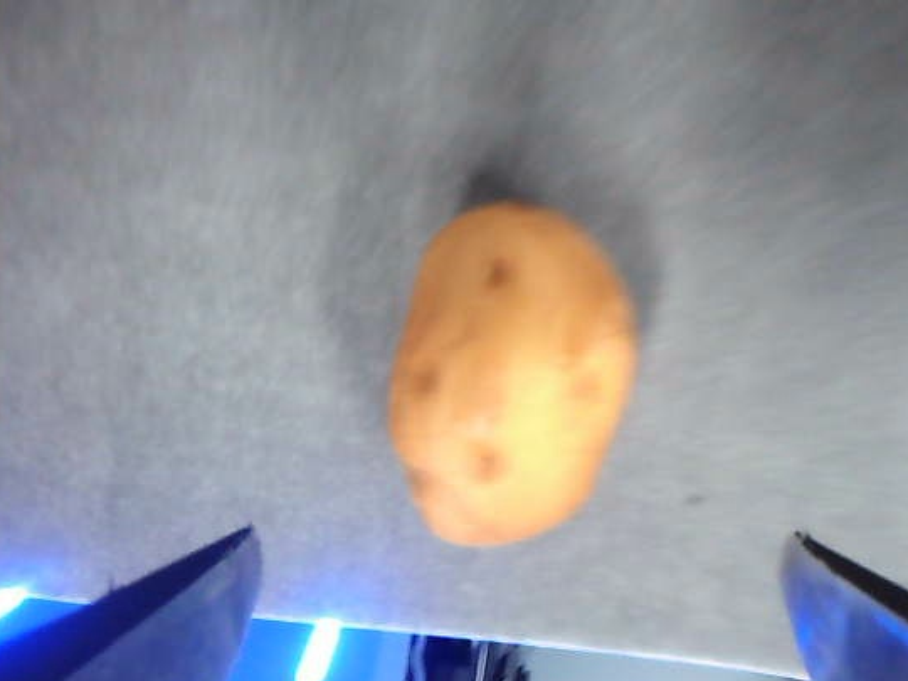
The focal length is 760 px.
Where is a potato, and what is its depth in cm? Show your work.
Pixel: (512, 379)
Edge pixels: (466, 544), (555, 212)
Apparent size = √((555 - 466)² + (544 - 212)²) = 344 px
Real size ≈ 9.5 cm
Depth = focal length × real size / apparent size = 760 × 9.5 / 344 = 21.0 cm
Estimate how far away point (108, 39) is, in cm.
21.5
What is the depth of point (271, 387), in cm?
24.3
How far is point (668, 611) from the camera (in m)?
0.269
